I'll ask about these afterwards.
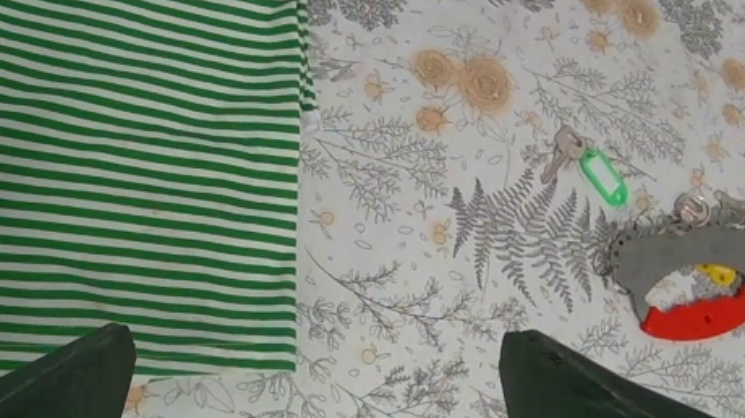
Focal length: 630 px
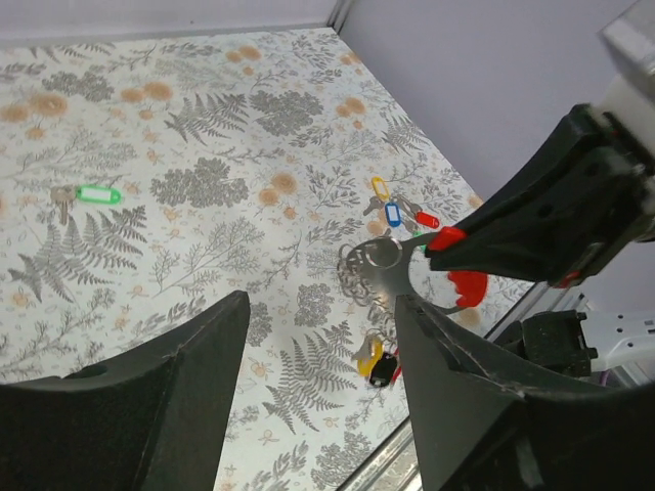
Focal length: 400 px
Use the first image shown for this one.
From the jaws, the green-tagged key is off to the right as seen in the photo.
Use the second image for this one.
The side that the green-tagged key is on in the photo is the left.
